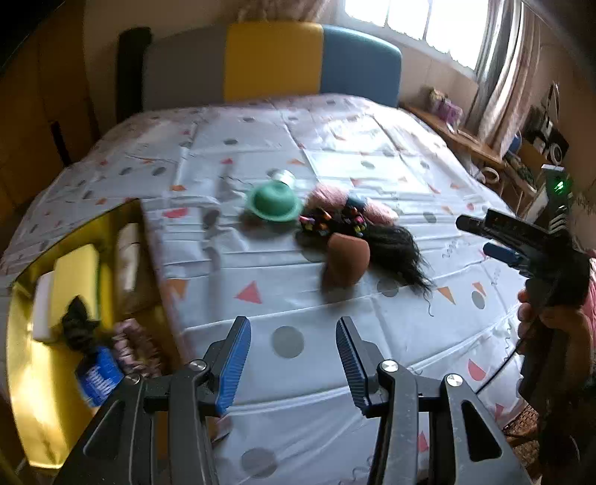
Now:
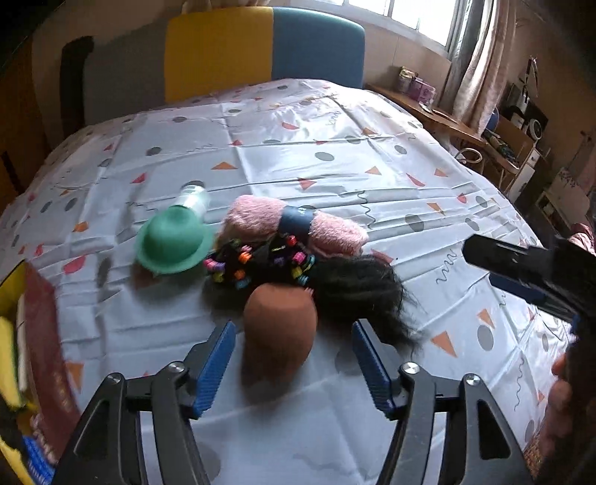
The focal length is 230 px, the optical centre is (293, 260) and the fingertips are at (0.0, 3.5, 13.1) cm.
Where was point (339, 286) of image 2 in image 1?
[381, 240]
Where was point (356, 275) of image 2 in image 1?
[391, 235]
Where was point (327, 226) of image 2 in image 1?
[375, 207]
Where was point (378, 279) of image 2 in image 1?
[404, 240]
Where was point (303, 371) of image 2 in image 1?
[358, 288]
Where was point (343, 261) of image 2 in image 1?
[383, 227]
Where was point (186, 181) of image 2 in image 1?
[268, 167]
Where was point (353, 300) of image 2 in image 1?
[389, 248]
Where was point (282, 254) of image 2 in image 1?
[349, 217]
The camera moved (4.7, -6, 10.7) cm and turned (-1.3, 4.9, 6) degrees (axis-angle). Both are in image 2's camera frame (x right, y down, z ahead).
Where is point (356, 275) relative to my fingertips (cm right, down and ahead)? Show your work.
Match in image 1: (391, 235)
Lens distortion: too large to triangulate
Depth by eye ≈ 16.9 cm
Right of the camera ≈ 4.8 cm
Down from the camera ≈ 1.1 cm
Offset = (right, down, depth) − fingertips = (4.8, 1.1, 16.9) − (0.0, 3.5, 13.1) = (4.8, -2.4, 3.8) cm
Would the fingertips close on that exact spot? no
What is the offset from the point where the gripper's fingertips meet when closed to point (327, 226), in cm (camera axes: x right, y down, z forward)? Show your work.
Match in image 1: (375, 207)
Lens distortion: too large to triangulate
Depth by eye ≈ 18.9 cm
Right of the camera = (x − centre x) × depth / focal length = (327 − 293) × 18.9 / 230 = 2.8 cm
Down from the camera = (y − centre y) × depth / focal length = (226 − 260) × 18.9 / 230 = -2.8 cm
Offset = (right, down, depth) − fingertips = (2.8, -2.8, 18.9) − (0.0, 3.5, 13.1) = (2.8, -6.3, 5.8) cm
Would the fingertips close on that exact spot? no
